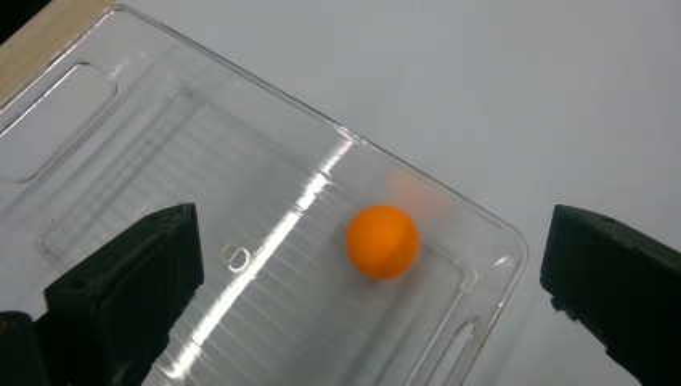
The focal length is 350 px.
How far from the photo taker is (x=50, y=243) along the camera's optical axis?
23.9cm

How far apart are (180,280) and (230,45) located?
25.8 centimetres

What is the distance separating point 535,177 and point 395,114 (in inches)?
3.91

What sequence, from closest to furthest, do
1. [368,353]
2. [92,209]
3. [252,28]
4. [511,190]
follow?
[368,353] → [511,190] → [92,209] → [252,28]

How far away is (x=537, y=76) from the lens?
24.5 centimetres

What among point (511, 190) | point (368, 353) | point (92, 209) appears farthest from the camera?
point (92, 209)

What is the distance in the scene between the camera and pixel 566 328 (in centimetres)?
18.8

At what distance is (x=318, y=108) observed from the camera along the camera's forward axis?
0.255 m

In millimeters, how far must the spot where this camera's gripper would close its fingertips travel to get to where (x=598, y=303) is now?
62

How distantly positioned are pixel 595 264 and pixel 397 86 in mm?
204

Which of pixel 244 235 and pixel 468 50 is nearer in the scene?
pixel 244 235

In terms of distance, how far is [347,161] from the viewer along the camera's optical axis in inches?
9.31

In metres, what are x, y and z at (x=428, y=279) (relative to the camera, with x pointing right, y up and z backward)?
(0.053, -0.051, -0.205)

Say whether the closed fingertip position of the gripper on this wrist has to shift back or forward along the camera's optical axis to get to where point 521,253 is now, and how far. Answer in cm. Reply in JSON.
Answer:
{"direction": "forward", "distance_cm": 1.9}

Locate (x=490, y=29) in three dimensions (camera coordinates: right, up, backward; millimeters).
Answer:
(116, 124, -263)

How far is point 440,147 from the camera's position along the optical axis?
0.233 metres

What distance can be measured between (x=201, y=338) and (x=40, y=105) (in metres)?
0.173

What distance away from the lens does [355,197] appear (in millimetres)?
227

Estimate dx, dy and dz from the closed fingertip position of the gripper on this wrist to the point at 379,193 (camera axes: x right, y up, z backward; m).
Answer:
(0.016, 0.006, -0.113)

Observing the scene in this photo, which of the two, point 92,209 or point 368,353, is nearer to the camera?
point 368,353

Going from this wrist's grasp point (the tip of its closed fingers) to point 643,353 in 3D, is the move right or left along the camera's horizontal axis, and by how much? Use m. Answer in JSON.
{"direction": "right", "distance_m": 0.045}

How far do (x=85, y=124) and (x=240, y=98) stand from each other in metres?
0.121

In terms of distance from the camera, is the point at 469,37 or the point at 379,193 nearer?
the point at 379,193

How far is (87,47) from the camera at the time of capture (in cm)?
20.5

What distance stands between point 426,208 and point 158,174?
0.188 m

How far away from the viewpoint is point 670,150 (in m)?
0.217

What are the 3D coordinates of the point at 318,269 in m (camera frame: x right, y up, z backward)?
(-0.012, -0.047, -0.213)
